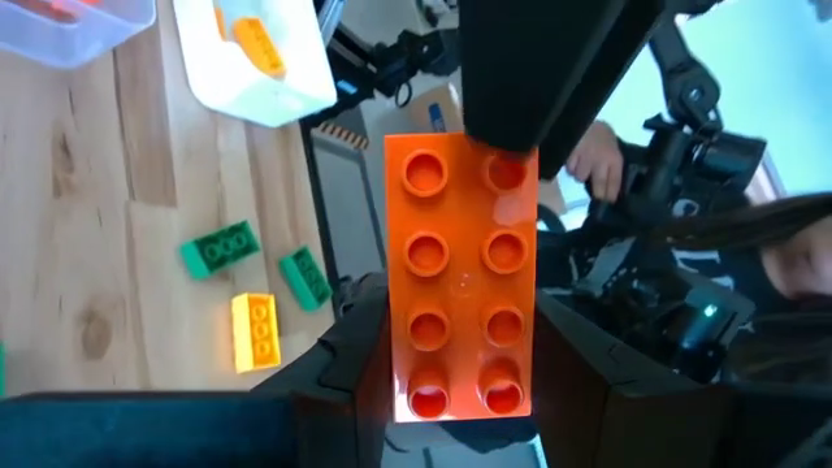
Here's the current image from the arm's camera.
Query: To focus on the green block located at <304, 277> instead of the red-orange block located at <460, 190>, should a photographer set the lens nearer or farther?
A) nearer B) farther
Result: B)
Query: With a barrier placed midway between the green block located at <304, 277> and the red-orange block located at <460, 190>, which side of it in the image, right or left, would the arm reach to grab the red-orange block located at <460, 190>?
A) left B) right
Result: B)
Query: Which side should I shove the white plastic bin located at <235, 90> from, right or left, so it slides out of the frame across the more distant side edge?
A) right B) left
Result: B)
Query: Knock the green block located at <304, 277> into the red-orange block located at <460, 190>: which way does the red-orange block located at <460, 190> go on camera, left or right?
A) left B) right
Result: B)
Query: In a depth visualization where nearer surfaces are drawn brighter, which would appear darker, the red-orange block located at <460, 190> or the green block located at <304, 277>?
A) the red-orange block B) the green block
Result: B)
